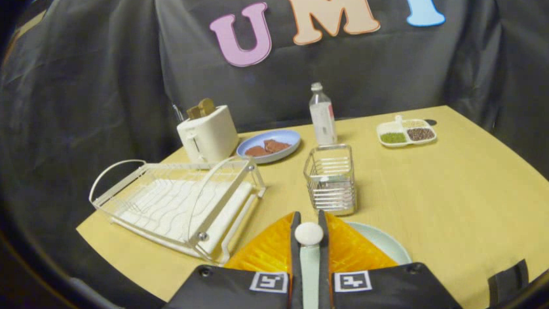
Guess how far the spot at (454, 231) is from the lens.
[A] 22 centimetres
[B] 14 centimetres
[A] 22 centimetres

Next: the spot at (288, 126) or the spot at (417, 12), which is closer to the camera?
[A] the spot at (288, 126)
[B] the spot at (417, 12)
[B] the spot at (417, 12)

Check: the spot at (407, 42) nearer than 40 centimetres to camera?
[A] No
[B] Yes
[A] No

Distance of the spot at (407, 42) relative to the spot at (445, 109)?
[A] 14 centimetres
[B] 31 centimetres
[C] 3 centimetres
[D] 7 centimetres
[B] 31 centimetres

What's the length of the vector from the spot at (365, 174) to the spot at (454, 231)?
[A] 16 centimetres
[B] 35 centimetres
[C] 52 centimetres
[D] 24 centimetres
[D] 24 centimetres

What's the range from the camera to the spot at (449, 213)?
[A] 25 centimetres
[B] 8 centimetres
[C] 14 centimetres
[A] 25 centimetres

